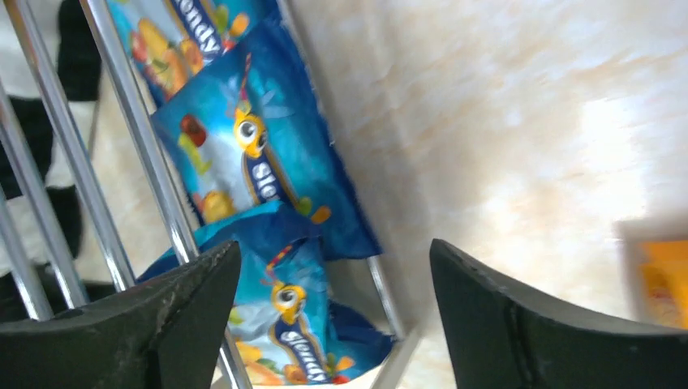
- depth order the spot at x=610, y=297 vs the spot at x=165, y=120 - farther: the spot at x=165, y=120
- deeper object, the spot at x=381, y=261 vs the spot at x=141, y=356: the spot at x=381, y=261
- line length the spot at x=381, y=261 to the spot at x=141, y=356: 26.2 cm
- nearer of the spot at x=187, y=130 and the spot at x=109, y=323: the spot at x=109, y=323
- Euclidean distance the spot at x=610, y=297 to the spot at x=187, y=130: 35.4 cm
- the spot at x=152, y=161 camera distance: 15.1 cm
